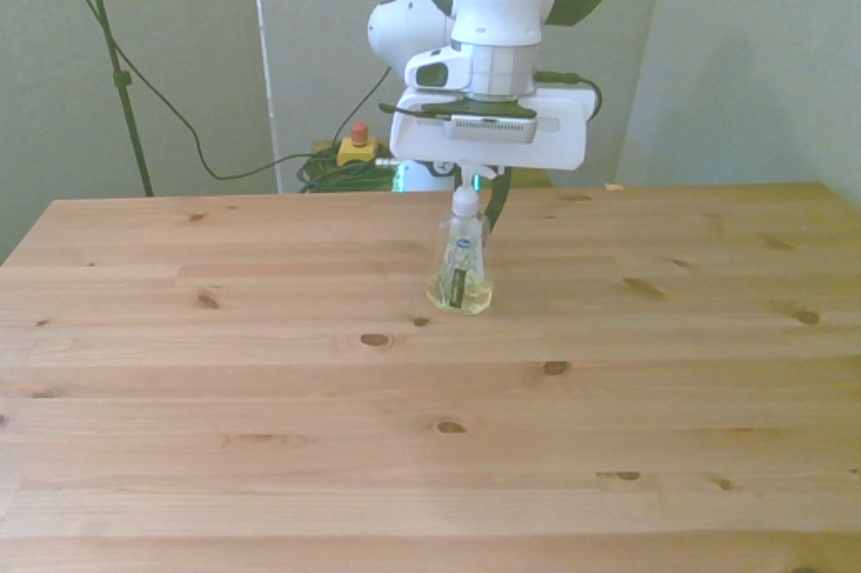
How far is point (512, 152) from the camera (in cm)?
66.5
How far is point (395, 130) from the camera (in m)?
0.675
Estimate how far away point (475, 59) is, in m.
0.611
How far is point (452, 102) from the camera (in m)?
0.645
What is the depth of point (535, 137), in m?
0.654
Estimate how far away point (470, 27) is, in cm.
60.7
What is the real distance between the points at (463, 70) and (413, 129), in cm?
8.3
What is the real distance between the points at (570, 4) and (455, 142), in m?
0.182
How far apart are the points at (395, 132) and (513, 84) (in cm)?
12.8
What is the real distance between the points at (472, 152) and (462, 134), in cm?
2.2
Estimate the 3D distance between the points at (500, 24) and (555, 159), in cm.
15.0
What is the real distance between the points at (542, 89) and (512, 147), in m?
0.063
